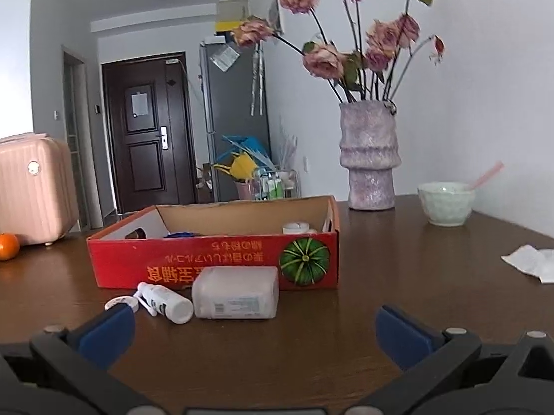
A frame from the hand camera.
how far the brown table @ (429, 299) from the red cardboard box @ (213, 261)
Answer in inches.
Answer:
10.0in.
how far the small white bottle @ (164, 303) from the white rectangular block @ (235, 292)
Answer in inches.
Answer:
3.1in.
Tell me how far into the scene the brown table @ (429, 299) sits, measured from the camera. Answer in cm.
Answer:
37.3cm.
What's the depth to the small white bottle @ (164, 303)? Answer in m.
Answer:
0.379m.
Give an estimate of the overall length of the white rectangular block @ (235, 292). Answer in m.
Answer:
0.090m.
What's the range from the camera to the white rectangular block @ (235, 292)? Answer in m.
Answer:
0.368m.
